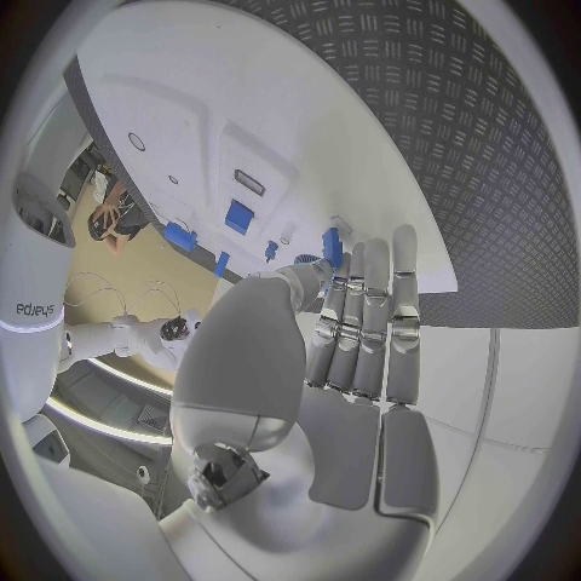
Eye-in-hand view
- Distance (the spot at pixel (431,229), the spot at pixel (167,212)) (centimetres): 29.2
- 3D dist the spot at pixel (216,128) to the spot at pixel (159,272) (centimetres): 161.3
- farthest of the spot at pixel (167,212) and the spot at pixel (154,395): spot at pixel (154,395)
- the spot at pixel (216,128) distance from lens (centimetres): 7.9
